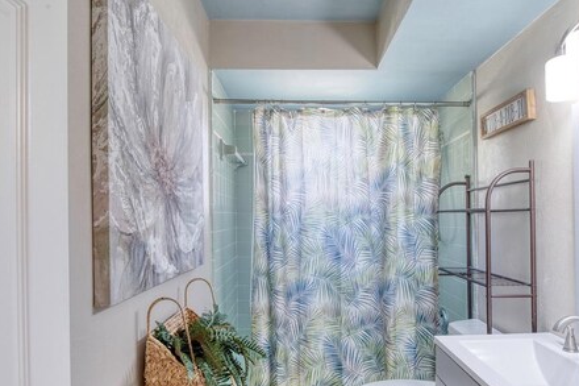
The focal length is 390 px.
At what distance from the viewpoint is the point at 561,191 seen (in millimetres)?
1388

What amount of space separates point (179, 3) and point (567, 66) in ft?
4.66

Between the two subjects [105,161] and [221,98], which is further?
[221,98]

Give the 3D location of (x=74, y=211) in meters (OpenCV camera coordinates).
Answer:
(-0.43, 0.04, 0.80)

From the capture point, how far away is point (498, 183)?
1.80m

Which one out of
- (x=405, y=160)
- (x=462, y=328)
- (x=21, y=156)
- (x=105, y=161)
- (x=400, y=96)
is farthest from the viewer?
(x=400, y=96)

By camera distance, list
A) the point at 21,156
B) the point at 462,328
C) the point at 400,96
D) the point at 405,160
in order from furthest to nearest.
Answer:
1. the point at 400,96
2. the point at 405,160
3. the point at 462,328
4. the point at 21,156

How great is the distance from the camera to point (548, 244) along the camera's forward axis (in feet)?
4.81

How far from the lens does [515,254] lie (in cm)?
168

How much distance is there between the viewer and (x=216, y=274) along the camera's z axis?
2074mm

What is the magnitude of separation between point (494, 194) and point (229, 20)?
1629 millimetres

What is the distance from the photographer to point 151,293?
1.18m

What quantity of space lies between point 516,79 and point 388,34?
61 centimetres

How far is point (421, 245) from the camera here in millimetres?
2102

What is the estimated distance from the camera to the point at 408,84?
236 centimetres

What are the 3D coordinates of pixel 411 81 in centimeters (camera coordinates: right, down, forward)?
(72, -65, 229)

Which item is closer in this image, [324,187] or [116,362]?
[116,362]

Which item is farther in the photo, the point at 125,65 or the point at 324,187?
the point at 324,187

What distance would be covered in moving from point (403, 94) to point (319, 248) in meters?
1.17

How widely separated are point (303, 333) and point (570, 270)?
1.31 m

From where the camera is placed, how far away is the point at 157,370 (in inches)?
41.1

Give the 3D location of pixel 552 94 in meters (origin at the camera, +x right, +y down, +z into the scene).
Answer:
(0.89, -0.33, 1.29)

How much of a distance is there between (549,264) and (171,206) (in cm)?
142
